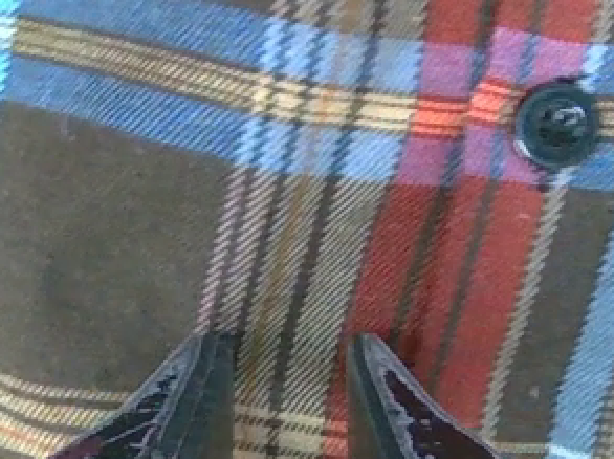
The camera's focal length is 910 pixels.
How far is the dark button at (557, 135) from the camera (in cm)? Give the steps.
Physical size ≈ 1.3 cm
Endpoints: (543, 82), (567, 169)
Size in pixels = √((567 − 543)² + (169 − 82)²) = 90 px
Depth = focal length × physical size / size in pixels = 910 × 1.3 / 90 = 13.1 cm
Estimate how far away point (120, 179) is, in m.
0.141
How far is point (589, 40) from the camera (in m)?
0.130
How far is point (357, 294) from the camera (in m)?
0.141
